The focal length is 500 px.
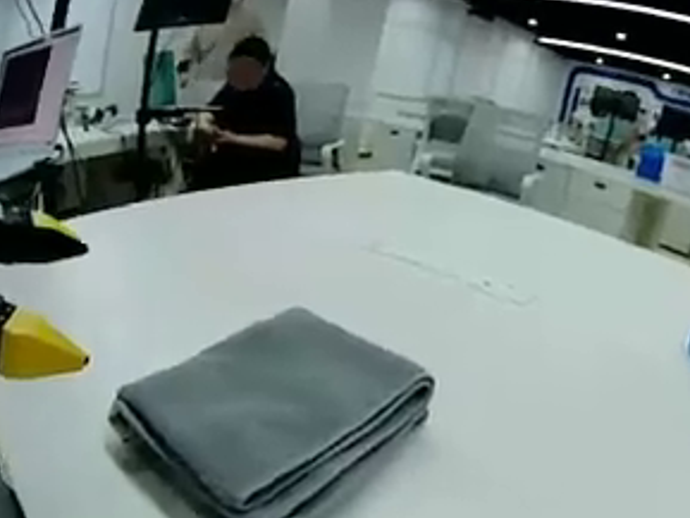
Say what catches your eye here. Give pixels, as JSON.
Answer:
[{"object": "monitor", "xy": [34, 101]}]

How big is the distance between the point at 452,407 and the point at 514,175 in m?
2.421

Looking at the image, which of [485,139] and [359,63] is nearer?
[485,139]

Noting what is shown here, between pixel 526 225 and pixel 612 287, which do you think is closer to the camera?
pixel 612 287

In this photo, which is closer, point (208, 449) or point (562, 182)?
point (208, 449)

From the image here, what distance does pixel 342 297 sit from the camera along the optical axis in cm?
58.9

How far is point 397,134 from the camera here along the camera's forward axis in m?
3.475

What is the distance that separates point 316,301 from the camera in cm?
57.3

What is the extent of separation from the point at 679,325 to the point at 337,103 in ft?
8.389

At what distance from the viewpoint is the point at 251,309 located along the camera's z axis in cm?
55.0

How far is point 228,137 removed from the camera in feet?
7.638

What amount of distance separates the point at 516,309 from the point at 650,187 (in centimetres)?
245.5

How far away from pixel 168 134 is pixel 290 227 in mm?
1766

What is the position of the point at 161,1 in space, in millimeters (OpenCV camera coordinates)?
(-952, -1197, 2037)

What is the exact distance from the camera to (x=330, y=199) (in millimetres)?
1048

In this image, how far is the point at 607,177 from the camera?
8.238ft

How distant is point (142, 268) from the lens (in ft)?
2.127

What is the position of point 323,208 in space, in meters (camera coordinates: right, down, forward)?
(-0.044, -0.095, 0.967)
